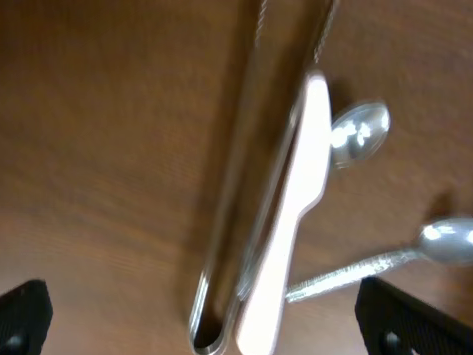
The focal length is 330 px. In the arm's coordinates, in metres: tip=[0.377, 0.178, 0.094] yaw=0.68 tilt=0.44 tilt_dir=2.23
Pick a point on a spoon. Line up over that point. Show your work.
Spoon: at (361, 125)
Where the gripper would land: (201, 233)
Offset right in the image ≈ 0.090 m
Offset up in the image ≈ 0.065 m
Image right, in the arm's axes = (cos(yaw), sin(yaw)) = (cos(0.68), sin(0.68)) = (0.778, 0.629)
Image up, in the arm's axes = (-sin(yaw), cos(yaw)) = (-0.629, 0.778)
Move = offset right * image right + offset up * image up = 0.090 * (0.778, 0.629) + 0.065 * (-0.629, 0.778) = (0.029, 0.107) m
New position = tip + move = (0.377, 0.178) + (0.029, 0.107) = (0.406, 0.285) m
Distance to move = sqrt(0.029^2 + 0.107^2) = 0.111 m
Lined up already (within 0.02 m)? 0.111 >= 0.02, so no
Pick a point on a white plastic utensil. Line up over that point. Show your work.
White plastic utensil: at (306, 176)
Where the gripper would land: (201, 233)
Offset right in the image ≈ 0.064 m
Offset up in the image ≈ 0.036 m
Image right, in the arm's axes = (cos(yaw), sin(yaw)) = (cos(0.68), sin(0.68)) = (0.778, 0.629)
Image up, in the arm's axes = (-sin(yaw), cos(yaw)) = (-0.629, 0.778)
Move = offset right * image right + offset up * image up = 0.064 * (0.778, 0.629) + 0.036 * (-0.629, 0.778) = (0.027, 0.068) m
New position = tip + move = (0.377, 0.178) + (0.027, 0.068) = (0.404, 0.246) m
Distance to move = sqrt(0.027^2 + 0.068^2) = 0.073 m
Lined up already (within 0.02 m)? 0.073 >= 0.02, so no
